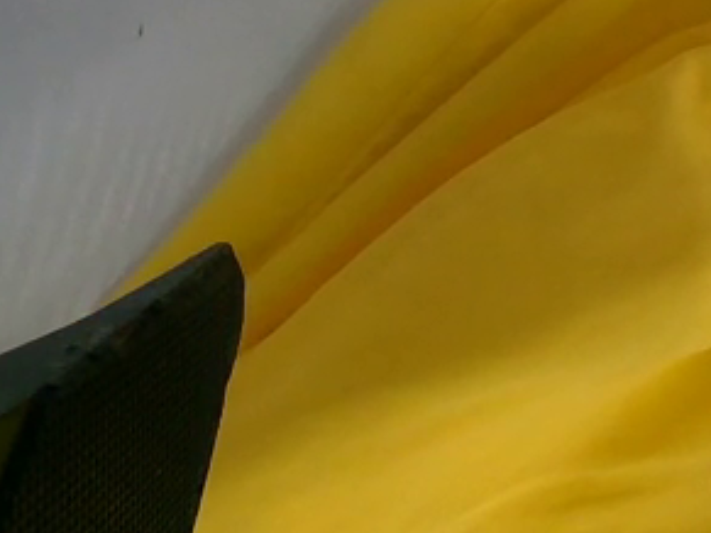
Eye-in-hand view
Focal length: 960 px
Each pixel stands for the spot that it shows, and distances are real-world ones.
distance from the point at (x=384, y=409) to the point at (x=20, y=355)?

About 9.2 cm apart.

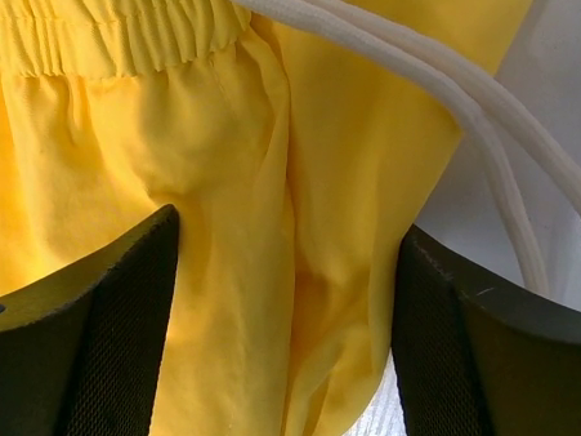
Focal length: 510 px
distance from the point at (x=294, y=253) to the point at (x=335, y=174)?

About 2.9 cm apart.

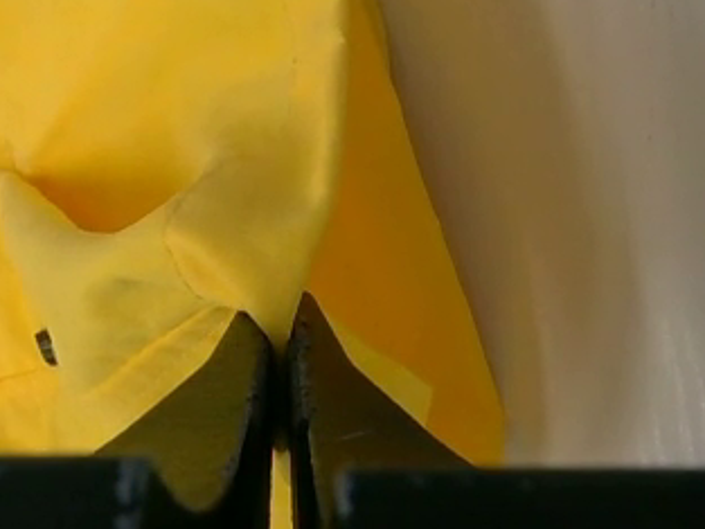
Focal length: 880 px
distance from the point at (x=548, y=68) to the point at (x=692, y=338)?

About 7.4 cm apart.

